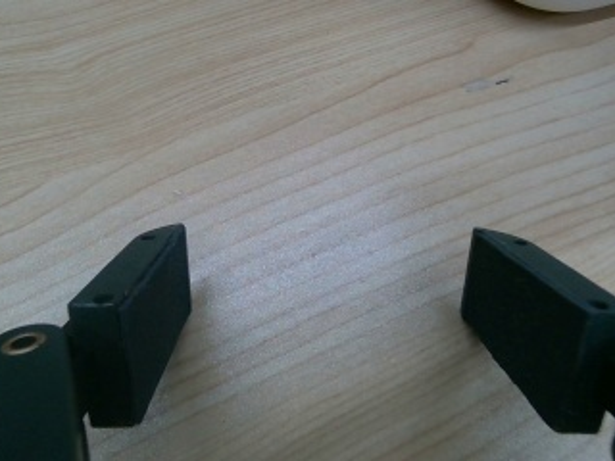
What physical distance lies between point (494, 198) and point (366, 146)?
41 mm

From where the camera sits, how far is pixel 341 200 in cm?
12.3

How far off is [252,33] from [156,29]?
1.46 inches

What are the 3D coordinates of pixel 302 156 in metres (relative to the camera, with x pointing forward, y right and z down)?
(0.131, -0.002, -0.023)

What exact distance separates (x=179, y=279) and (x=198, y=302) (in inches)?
0.89

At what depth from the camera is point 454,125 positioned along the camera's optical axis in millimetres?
140

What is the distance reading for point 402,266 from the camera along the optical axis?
0.115 metres

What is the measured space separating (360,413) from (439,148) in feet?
0.274

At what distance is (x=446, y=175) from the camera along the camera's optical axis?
12.9 cm

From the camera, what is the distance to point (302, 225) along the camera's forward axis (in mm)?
119

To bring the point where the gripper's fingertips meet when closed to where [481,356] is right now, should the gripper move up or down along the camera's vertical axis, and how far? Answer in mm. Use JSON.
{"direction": "down", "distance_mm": 23}

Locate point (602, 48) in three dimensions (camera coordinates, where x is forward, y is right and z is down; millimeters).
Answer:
(161, 110, -68)

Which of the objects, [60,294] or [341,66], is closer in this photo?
[60,294]

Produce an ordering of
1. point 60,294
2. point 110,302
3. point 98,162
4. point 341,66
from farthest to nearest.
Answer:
point 341,66, point 98,162, point 60,294, point 110,302

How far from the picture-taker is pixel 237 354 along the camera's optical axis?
3.98 inches

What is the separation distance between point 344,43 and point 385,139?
0.156 feet

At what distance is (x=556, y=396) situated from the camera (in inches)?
2.65

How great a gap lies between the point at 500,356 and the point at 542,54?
12.8 cm

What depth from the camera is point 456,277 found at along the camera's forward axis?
0.373 feet

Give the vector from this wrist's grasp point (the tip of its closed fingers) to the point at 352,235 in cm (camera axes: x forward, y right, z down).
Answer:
(0.4, 0.9, -0.6)

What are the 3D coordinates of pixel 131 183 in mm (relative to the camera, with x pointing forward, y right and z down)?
(123, -53, -14)

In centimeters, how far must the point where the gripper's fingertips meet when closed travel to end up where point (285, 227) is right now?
1.4

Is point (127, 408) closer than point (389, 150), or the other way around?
point (127, 408)

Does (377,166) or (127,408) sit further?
(377,166)

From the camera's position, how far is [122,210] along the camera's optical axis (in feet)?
0.388

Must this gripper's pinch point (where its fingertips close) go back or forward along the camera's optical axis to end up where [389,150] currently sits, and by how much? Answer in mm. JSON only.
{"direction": "forward", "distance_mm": 19}

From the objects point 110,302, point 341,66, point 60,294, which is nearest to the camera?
point 110,302
